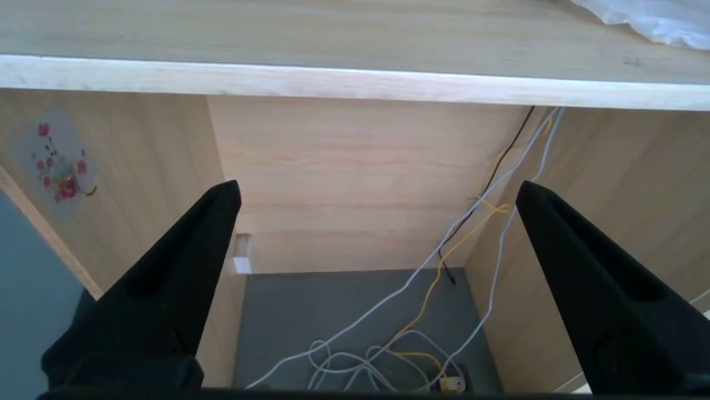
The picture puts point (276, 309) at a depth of 113.5 cm.
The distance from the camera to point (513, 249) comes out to 99.4 cm.
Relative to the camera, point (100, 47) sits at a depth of 20.4 cm.
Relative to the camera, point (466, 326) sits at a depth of 116.3 cm.
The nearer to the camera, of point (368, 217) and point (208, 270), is point (208, 270).
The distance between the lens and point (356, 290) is 119.6 cm.
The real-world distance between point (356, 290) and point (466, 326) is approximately 36.0 cm.
